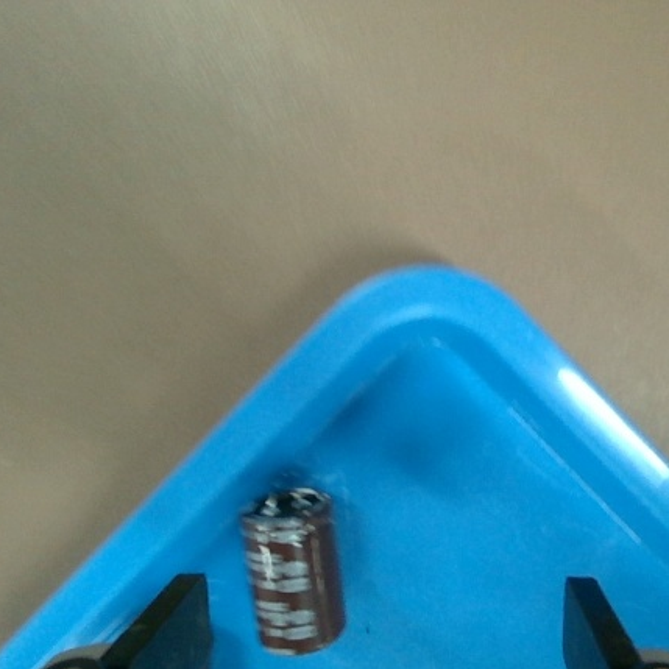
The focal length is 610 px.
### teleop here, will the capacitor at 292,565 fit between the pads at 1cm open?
no

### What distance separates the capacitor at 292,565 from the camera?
It's about 17.5cm away.

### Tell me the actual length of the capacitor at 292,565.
It measures roughly 4.8cm.

